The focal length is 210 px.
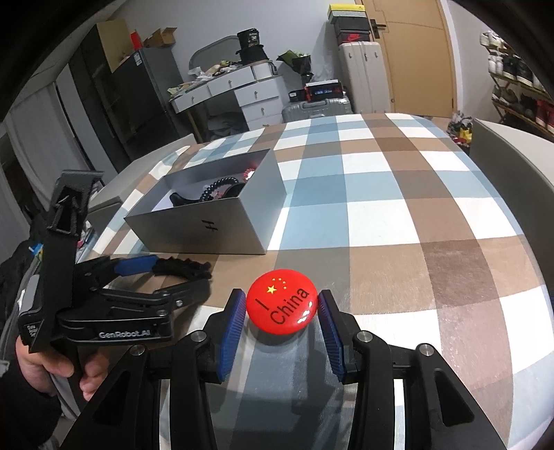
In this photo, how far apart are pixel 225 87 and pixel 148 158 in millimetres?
1169

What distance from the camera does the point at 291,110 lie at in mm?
1246

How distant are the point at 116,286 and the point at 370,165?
1.281 feet

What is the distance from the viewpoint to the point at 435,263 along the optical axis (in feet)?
0.457

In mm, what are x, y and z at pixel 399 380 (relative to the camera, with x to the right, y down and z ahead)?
(69, 83, 92)

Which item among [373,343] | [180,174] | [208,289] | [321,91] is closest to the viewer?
[373,343]

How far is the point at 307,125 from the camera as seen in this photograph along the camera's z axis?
0.454 meters

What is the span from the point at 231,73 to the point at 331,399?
72.47 inches

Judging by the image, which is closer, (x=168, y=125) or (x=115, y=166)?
(x=168, y=125)

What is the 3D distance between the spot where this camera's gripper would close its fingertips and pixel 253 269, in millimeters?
65

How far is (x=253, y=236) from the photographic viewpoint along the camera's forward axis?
0.182 metres

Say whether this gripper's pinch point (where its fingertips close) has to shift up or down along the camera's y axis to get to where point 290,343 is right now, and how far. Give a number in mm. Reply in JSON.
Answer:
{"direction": "down", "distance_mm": 34}

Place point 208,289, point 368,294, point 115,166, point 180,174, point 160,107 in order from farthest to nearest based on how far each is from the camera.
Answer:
point 115,166
point 160,107
point 180,174
point 208,289
point 368,294

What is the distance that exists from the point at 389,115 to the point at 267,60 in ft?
4.668

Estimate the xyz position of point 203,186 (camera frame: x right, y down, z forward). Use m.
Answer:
(-0.110, -0.075, 0.276)

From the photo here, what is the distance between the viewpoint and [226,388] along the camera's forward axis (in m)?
0.117

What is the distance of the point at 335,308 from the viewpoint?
96 mm

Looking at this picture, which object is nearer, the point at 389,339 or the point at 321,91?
the point at 389,339

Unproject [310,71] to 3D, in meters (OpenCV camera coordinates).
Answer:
(0.235, -1.455, 1.410)

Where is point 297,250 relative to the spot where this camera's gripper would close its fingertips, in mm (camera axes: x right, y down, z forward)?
(12, -27, 61)

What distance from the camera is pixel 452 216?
16.3 cm

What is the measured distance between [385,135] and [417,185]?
17.8 centimetres

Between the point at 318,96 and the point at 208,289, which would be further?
the point at 318,96

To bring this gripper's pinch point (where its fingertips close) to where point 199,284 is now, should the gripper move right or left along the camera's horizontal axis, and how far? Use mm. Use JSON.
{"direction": "left", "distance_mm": 70}

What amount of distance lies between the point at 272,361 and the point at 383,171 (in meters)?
0.247

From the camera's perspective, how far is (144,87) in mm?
1284

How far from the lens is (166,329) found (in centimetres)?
10.6
